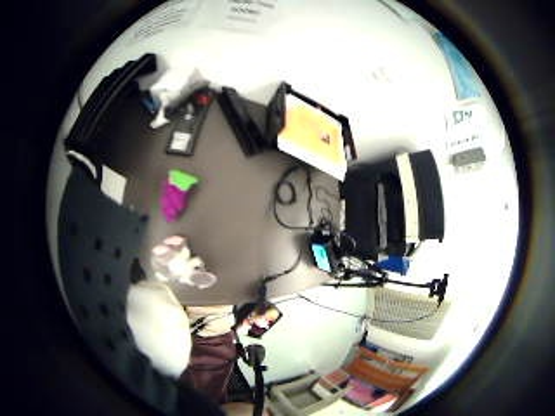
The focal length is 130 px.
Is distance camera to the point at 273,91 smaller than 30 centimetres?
nope

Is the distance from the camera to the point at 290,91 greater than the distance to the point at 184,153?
yep

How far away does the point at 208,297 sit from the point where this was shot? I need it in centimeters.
30 centimetres

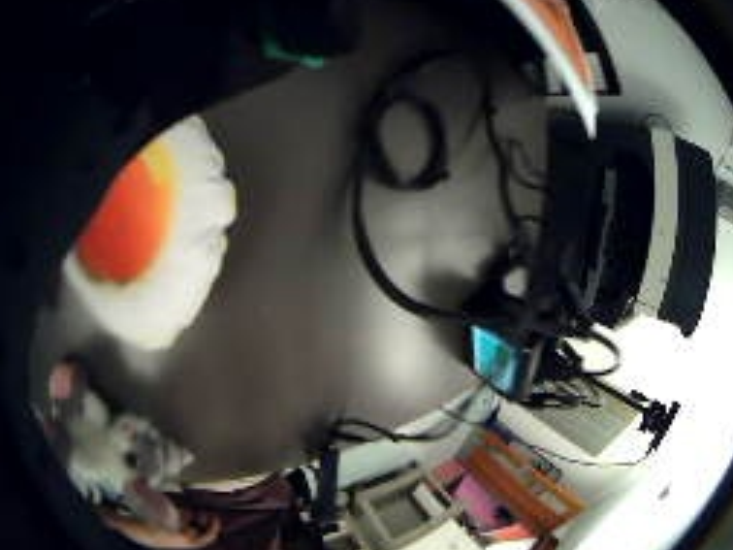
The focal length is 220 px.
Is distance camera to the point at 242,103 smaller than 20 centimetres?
yep

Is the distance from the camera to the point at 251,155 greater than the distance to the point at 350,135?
nope

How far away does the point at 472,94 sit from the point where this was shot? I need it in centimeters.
17 centimetres

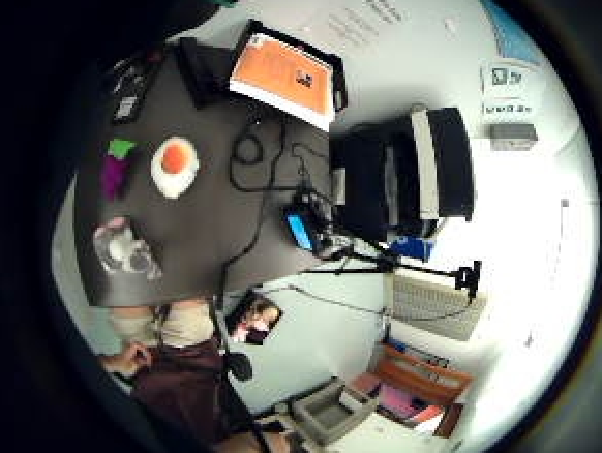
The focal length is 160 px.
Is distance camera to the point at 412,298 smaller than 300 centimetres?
yep

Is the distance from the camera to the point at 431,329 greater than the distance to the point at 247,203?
yep

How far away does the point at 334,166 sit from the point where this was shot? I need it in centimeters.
94 centimetres

